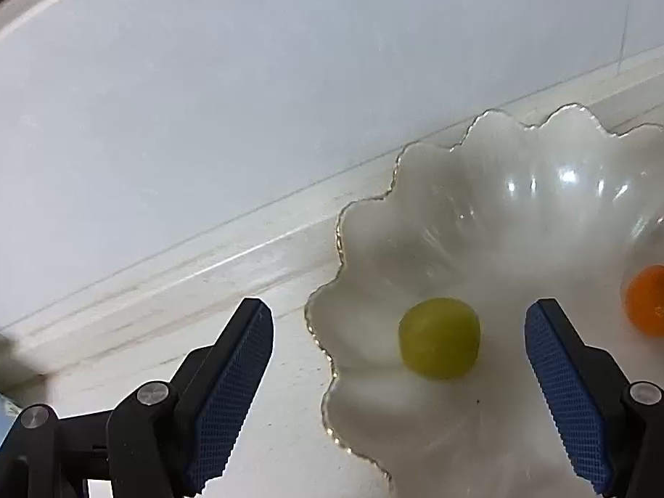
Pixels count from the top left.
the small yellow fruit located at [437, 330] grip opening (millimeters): 46
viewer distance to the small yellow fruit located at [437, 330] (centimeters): 23
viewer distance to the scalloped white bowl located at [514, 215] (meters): 0.31
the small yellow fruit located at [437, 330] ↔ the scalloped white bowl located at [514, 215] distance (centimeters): 12
